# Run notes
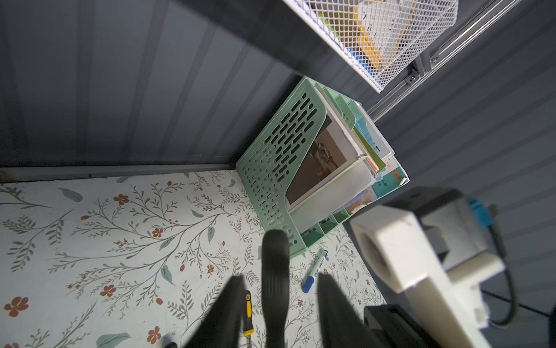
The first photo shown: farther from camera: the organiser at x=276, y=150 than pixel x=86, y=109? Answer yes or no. Yes
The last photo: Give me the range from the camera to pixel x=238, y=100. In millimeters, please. 370 mm
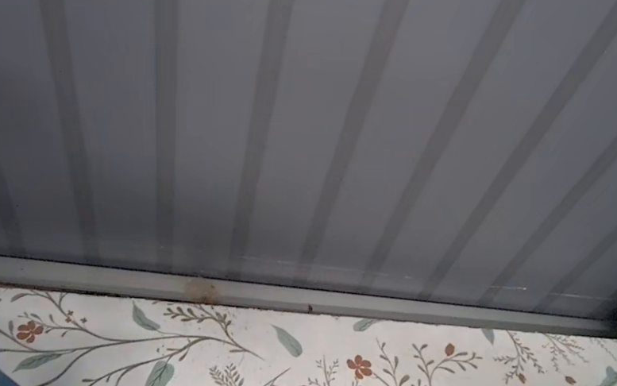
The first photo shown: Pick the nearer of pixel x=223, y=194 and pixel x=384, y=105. Pixel x=223, y=194
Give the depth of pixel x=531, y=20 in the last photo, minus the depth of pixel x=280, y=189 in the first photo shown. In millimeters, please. -121 mm
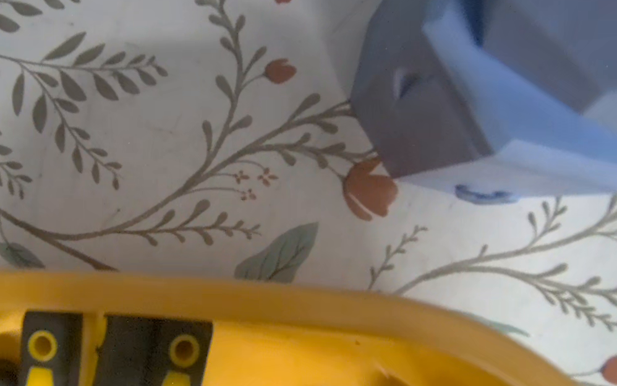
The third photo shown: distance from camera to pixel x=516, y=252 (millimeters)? 138 mm
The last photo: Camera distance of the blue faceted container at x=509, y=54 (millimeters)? 74 mm
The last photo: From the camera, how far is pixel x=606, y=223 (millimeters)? 142 mm
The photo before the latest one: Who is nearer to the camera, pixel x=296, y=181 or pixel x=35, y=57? Pixel x=35, y=57
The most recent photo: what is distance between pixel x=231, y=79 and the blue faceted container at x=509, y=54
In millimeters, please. 76 mm
